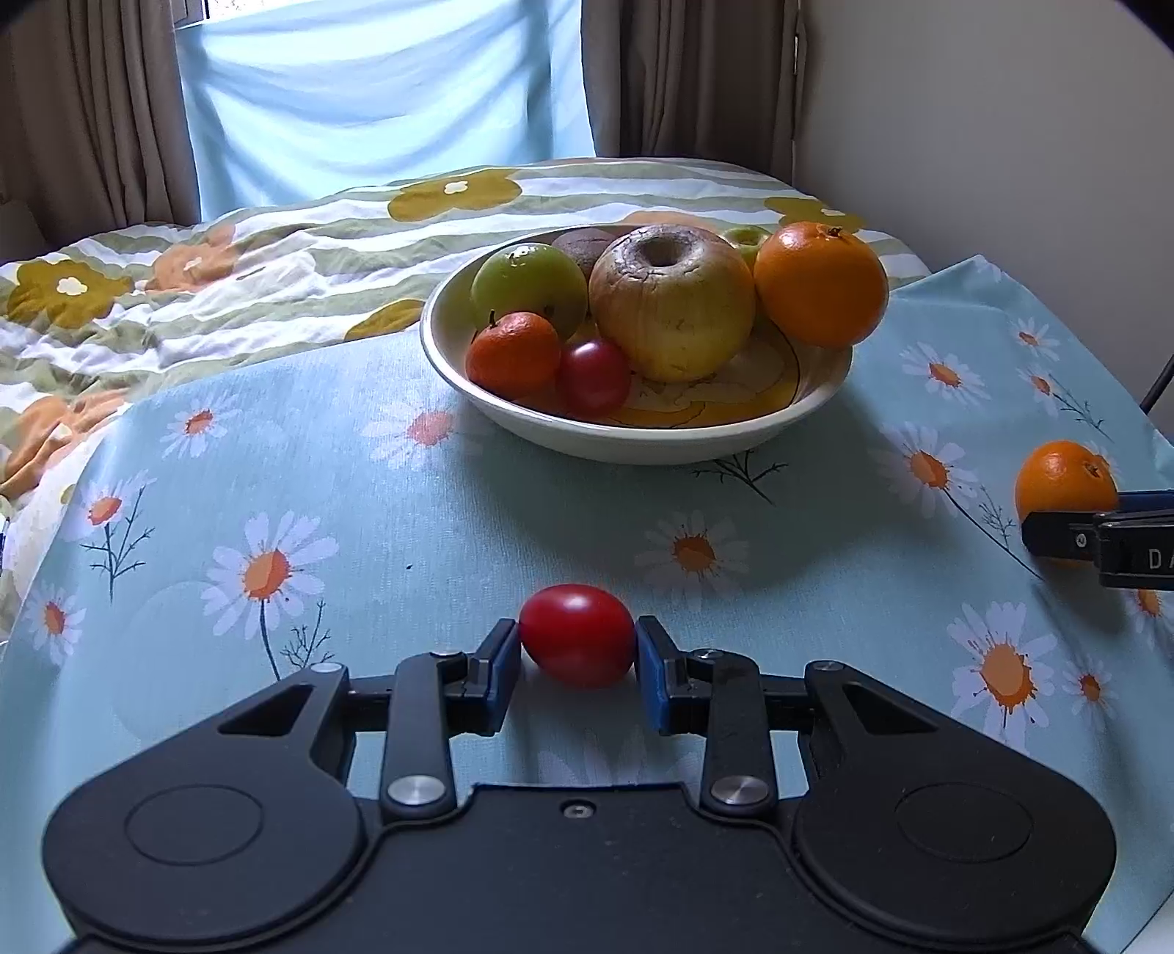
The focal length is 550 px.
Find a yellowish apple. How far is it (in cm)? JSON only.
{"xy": [672, 301], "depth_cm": 19.9}
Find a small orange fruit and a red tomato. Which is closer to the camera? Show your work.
Small orange fruit: pixel (514, 351), depth ~ 19.9 cm
Red tomato: pixel (578, 635), depth ~ 13.6 cm
Comparison: 13.6 < 19.9
Closer: red tomato
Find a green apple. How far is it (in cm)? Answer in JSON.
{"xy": [530, 288], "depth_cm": 22.3}
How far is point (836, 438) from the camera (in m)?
0.228
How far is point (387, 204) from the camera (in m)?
0.904
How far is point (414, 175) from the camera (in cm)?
124.3
